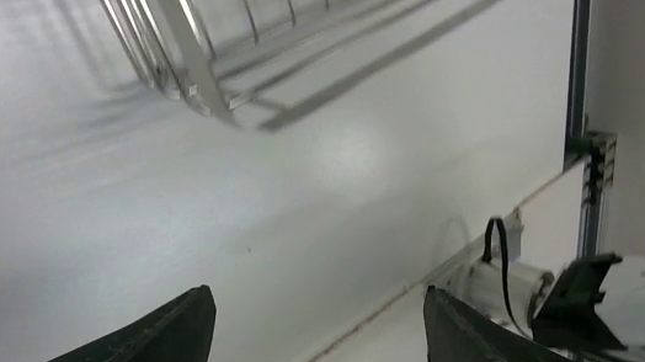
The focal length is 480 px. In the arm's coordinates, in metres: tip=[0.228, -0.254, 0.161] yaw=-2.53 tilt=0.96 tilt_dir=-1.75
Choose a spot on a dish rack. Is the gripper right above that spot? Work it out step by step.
Dish rack: at (223, 24)
Going straight down, the gripper lands at: (114, 221)
Gap right in the picture: about 0.071 m
Gap up in the picture: about 0.105 m
Picture right, in the arm's axes = (cos(yaw), sin(yaw)) = (cos(-2.53), sin(-2.53)) = (-0.819, -0.574)
Picture up, in the arm's axes = (-sin(yaw), cos(yaw)) = (0.574, -0.819)
Move = gap right * picture right + gap up * picture up = 0.071 * (-0.819, -0.574) + 0.105 * (0.574, -0.819) = (0.002, -0.127) m
Target = tip + move = (0.228, -0.254) + (0.002, -0.127) = (0.230, -0.381) m
Length of the move = sqrt(0.002^2 + (-0.127)^2) = 0.127 m
Lined up (within 0.02 m)? 0.127 >= 0.02, so no
